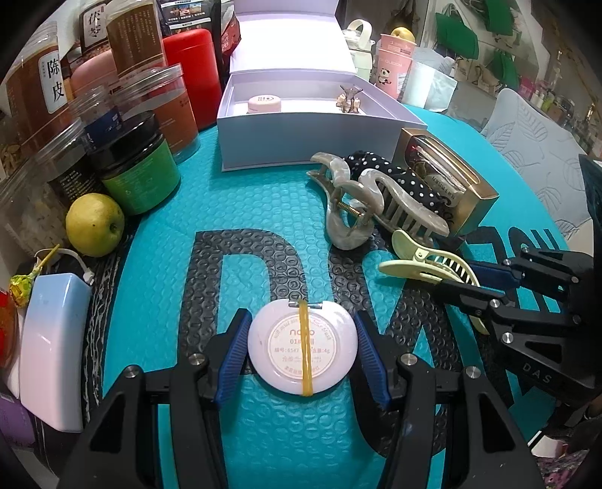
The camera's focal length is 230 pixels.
(1) camera distance: the open lavender box @ x=315, y=148 less than the small gold clip @ x=350, y=99? Format: JSON
Solution: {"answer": true}
(2) From this vantage point, how far off is the round white compact @ x=302, y=348? Answer in cm. A rough figure will do. Format: JSON
Solution: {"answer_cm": 10}
(3) what is distance between the point at x=286, y=327 and the bench @ x=226, y=211
Answer in cm. A rough figure will do. Format: JSON
Solution: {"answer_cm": 11}
(4) In this picture, how far from the camera is the bench @ x=226, y=211? Answer in cm. A rough figure will do. Format: JSON
Solution: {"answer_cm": 18}
(5) What's nearer the camera in this picture, the point at x=393, y=226 or the pink jar @ x=264, y=104? Format: JSON
Solution: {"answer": "point at x=393, y=226"}
